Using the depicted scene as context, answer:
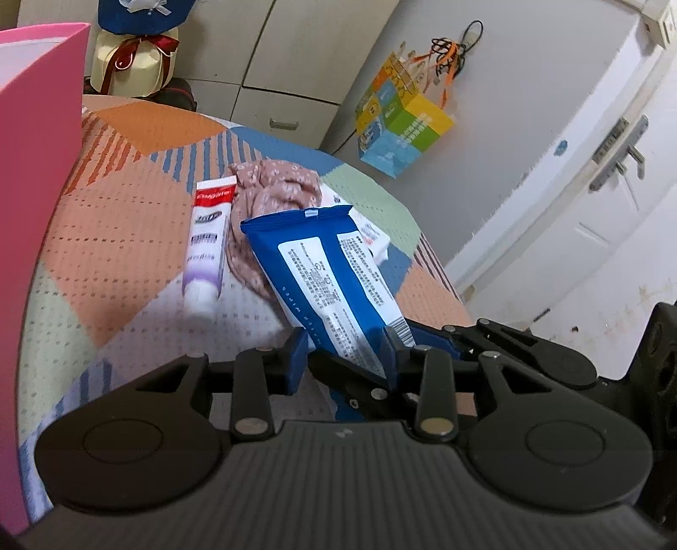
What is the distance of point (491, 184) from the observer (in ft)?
1.770

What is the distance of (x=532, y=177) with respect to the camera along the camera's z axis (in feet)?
1.576

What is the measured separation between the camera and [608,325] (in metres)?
0.987

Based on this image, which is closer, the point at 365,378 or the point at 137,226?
the point at 365,378

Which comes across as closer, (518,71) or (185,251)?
(185,251)

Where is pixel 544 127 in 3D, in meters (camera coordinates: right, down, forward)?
(0.357, -0.235, 0.435)

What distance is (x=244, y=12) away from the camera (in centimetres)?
58.4

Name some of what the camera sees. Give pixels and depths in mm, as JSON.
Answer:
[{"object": "patterned tablecloth", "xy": [127, 220], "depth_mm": 176}, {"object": "crumpled pink floral cloth", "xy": [271, 191], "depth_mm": 194}, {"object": "toothpaste tube", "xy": [207, 250], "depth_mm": 166}]

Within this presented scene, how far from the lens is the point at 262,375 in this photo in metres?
0.083

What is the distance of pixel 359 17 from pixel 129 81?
63.8 cm

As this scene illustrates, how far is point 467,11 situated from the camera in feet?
1.781

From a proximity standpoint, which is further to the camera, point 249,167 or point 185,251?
point 249,167

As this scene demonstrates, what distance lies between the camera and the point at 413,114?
0.556 metres

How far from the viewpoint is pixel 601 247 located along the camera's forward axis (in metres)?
0.827

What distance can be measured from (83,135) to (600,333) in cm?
166.6

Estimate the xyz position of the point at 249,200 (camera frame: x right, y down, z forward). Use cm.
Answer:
(-6.0, -4.0, 19.9)

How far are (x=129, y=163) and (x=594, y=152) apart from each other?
2.432 feet

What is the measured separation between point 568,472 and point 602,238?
108.3cm
